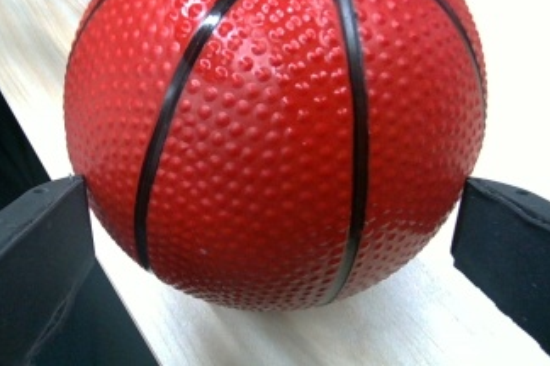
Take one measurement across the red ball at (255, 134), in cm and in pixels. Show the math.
True span ≈ 9.1 cm
Edges: (67, 134), (482, 134)
Apparent span = 482 − 67 = 415 px
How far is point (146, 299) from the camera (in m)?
0.156
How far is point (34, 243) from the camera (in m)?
0.064
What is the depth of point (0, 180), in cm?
33.1
